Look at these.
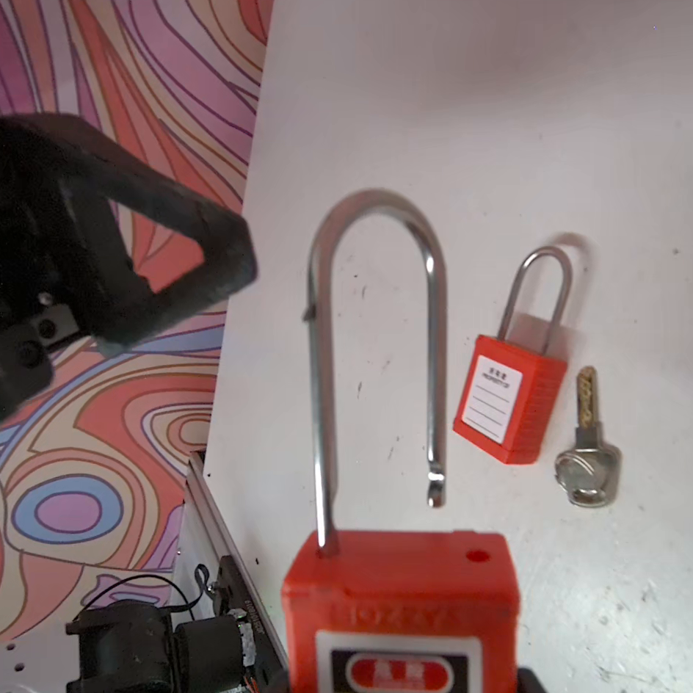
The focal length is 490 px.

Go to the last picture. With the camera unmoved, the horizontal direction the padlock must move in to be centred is left.
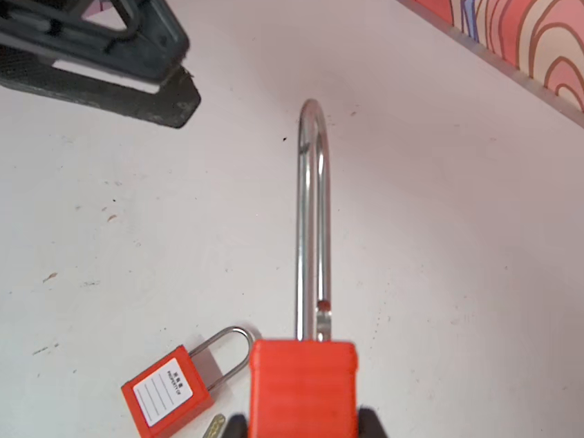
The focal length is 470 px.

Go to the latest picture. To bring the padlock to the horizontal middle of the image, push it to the right.
